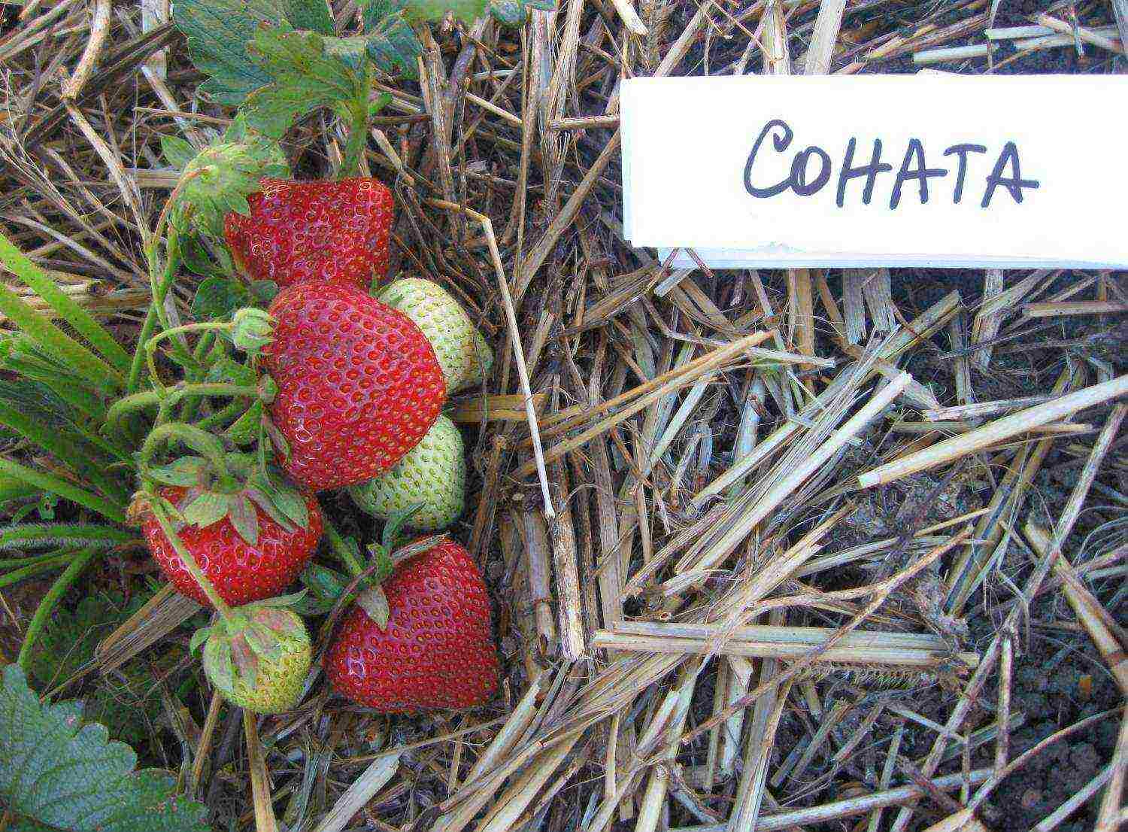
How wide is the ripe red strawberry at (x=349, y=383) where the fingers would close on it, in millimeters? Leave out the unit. 39
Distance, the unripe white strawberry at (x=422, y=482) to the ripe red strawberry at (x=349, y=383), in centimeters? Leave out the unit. 4
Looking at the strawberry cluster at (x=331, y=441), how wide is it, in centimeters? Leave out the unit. 6
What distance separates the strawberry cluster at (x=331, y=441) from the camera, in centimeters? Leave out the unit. 21
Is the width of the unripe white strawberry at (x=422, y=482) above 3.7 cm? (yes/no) No.
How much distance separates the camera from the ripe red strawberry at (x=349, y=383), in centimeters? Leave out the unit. 21
